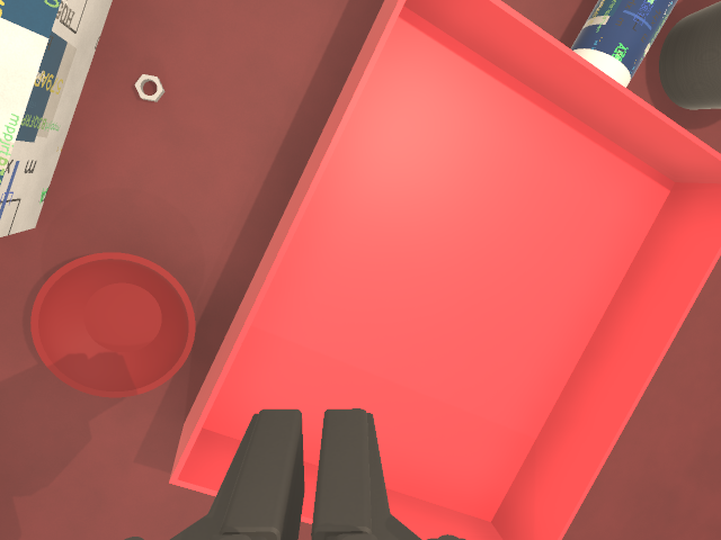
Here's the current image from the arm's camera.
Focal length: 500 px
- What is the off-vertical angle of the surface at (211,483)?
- approx. 1°
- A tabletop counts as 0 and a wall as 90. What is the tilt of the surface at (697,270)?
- approx. 90°
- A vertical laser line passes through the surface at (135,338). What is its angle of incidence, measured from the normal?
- approx. 0°
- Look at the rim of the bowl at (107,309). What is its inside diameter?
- approx. 7.8 cm
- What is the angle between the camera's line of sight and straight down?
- approx. 17°
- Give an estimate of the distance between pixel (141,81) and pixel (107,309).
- approx. 13.3 cm
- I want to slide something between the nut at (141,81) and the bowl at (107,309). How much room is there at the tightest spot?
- approx. 8.7 cm
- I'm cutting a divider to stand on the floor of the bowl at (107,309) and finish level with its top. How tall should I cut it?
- approx. 1.8 cm
